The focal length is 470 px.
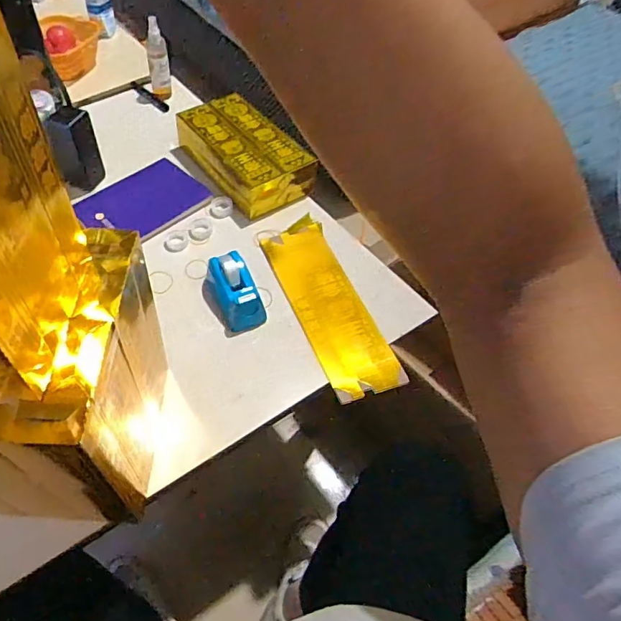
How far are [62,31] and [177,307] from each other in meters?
0.793

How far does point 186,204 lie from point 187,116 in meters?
0.174

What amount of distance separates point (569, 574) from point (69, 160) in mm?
816

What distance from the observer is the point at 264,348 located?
2.183ft

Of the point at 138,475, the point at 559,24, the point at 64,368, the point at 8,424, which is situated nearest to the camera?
the point at 8,424

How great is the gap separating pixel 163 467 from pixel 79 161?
524 mm

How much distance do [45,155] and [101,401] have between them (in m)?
0.182

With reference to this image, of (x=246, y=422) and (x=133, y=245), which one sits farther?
(x=246, y=422)

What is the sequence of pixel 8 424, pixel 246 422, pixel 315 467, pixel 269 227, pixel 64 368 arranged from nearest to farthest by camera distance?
pixel 8 424 < pixel 64 368 < pixel 246 422 < pixel 269 227 < pixel 315 467

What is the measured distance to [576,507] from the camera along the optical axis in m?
0.188

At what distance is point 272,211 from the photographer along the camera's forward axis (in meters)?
0.800

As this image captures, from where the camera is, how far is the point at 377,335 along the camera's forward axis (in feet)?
2.269

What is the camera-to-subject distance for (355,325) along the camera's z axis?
0.695 m

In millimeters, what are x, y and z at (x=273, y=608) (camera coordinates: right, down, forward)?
(-74, 541, 836)

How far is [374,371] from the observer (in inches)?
26.32

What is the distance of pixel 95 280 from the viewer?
378mm

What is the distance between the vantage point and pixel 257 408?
61.5cm

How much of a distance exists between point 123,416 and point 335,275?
0.420m

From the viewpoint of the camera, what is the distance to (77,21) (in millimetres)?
1061

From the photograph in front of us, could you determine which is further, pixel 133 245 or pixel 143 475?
pixel 143 475

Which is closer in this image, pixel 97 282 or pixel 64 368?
pixel 64 368

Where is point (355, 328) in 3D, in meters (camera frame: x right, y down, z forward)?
(0.054, 0.027, 0.687)

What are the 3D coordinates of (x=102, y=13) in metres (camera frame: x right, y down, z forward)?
(-0.504, -0.705, 1.091)
